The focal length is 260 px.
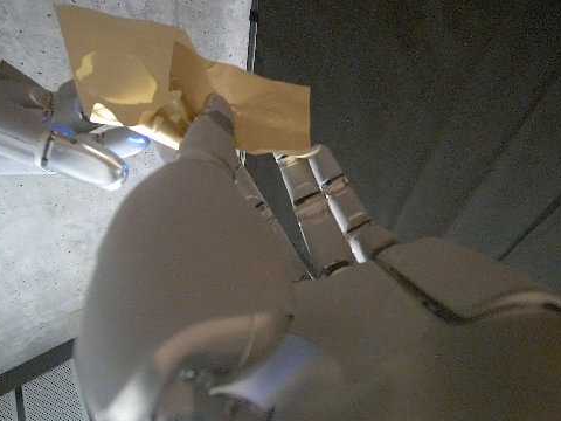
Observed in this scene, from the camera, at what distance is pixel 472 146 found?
0.444 meters

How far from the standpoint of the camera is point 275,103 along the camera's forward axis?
0.143m

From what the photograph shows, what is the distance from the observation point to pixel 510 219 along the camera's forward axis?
0.432m

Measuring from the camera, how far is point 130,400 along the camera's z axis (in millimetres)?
40

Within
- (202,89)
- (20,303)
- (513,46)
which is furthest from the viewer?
(20,303)

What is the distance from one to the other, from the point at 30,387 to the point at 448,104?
5.158ft

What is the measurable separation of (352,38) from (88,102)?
570 millimetres

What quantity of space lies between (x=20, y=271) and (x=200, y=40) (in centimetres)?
88.0

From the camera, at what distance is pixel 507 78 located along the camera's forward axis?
395 mm

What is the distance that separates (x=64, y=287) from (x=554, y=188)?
133.4cm

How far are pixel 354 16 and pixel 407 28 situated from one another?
4.54 inches

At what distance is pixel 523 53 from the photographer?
37.9 centimetres

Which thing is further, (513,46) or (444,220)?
(444,220)

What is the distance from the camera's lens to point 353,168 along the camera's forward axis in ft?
2.045

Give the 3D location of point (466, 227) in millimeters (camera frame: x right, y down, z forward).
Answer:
(320, 28, 478)

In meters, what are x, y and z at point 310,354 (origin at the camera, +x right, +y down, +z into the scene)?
(0.006, 0.026, 0.051)

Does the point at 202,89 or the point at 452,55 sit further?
the point at 452,55

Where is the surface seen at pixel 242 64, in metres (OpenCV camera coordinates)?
(-0.136, -0.462, 0.904)

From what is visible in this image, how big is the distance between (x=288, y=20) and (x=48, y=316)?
4.140ft

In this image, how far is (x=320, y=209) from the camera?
0.424ft

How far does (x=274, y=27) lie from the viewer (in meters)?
0.702

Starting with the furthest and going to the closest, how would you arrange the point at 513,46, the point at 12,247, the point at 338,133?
the point at 12,247 → the point at 338,133 → the point at 513,46

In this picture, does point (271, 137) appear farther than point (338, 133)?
No
